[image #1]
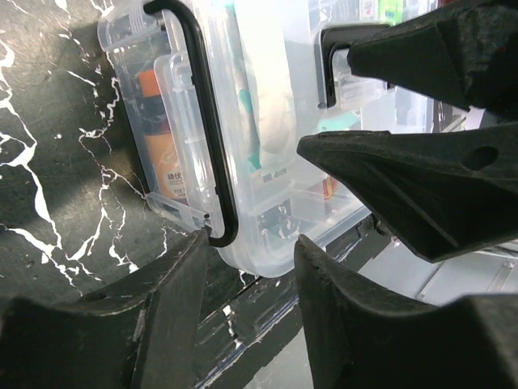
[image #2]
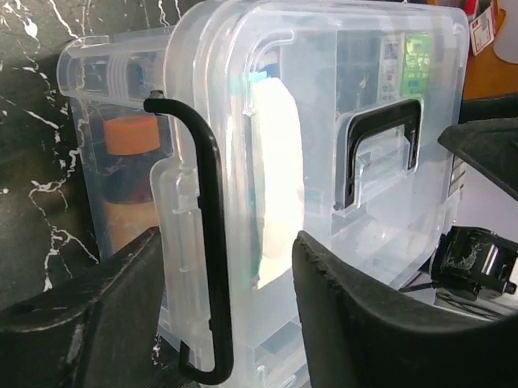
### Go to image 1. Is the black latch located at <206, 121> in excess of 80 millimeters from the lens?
Yes.

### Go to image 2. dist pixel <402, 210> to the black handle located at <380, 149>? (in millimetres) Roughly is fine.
Approx. 60 millimeters.

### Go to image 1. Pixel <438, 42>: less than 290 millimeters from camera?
Yes.

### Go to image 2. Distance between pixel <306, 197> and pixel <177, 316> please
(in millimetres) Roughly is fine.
Approx. 69 millimeters.

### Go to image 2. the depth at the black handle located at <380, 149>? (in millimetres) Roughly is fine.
Approx. 196 millimeters.

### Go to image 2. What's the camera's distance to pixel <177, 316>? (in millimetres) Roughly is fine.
Approx. 149 millimeters.

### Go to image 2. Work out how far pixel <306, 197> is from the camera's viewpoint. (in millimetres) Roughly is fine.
Approx. 163 millimeters.

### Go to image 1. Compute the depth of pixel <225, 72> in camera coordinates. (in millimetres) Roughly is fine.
Approx. 129 millimeters.

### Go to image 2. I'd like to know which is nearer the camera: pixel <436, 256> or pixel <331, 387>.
Pixel <331, 387>.

